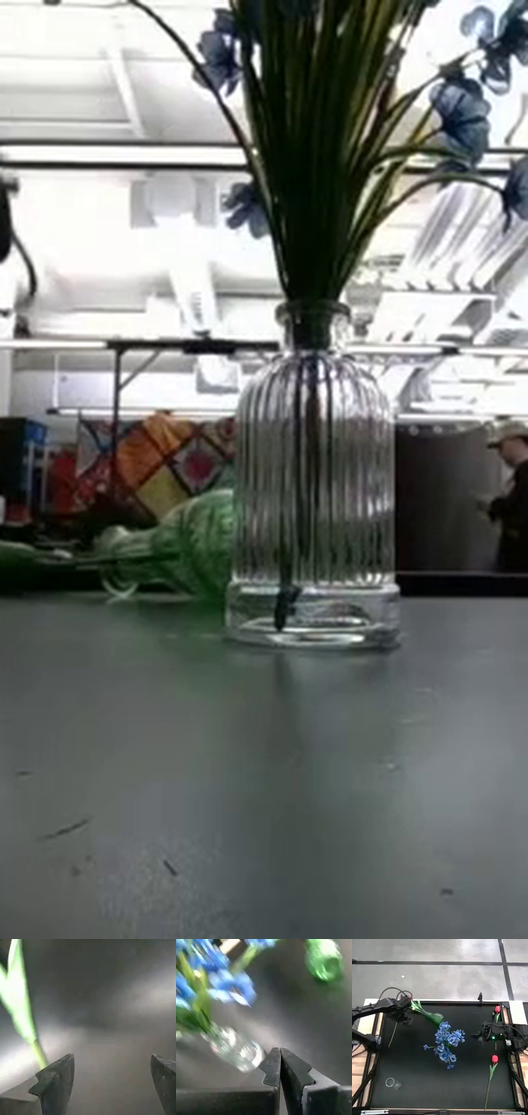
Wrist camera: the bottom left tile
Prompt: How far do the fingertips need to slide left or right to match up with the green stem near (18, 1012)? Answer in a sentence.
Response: Lining my fingers up with the green stem near (18, 1012) takes a sideways move of 96 mm left.

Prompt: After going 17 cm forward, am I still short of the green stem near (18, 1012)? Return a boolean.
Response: False

